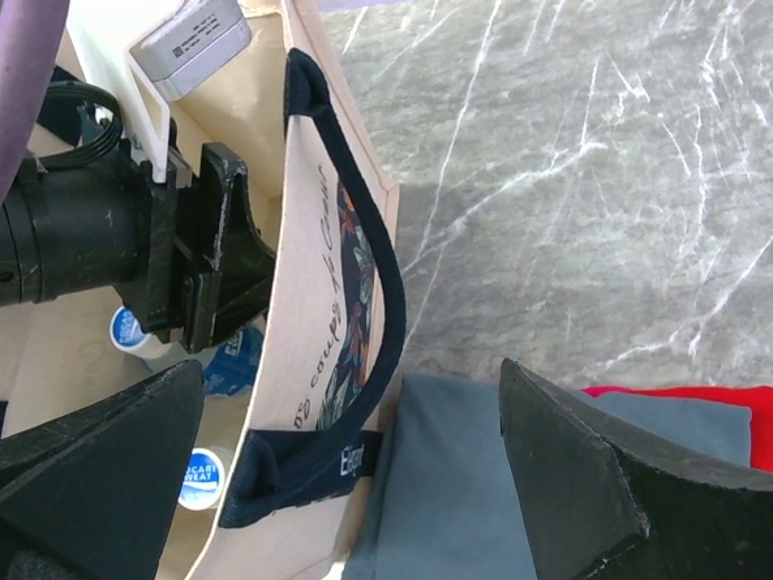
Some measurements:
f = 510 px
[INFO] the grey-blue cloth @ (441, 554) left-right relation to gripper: right
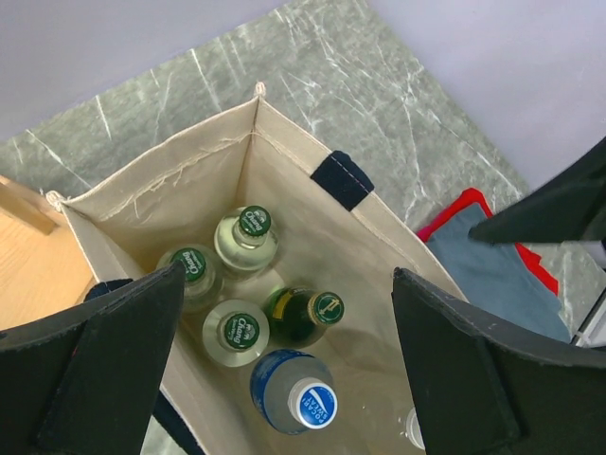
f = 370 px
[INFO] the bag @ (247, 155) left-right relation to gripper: left
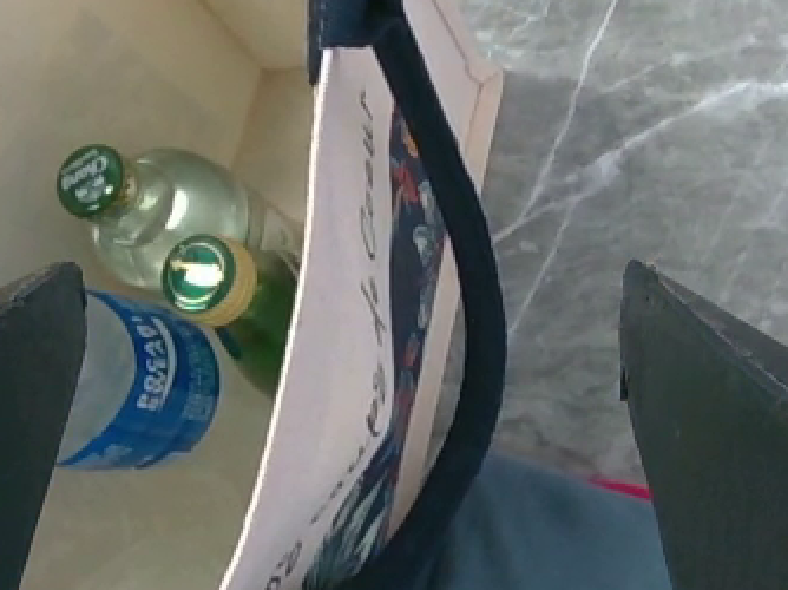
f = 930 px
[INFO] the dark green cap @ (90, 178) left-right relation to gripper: left
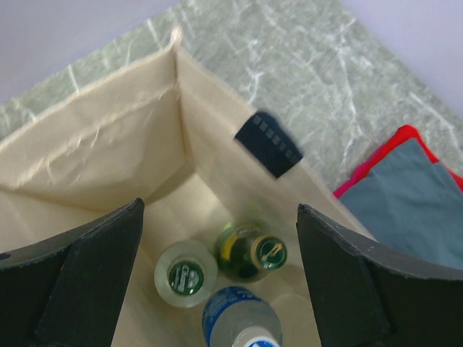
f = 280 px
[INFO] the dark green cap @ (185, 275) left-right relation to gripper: left
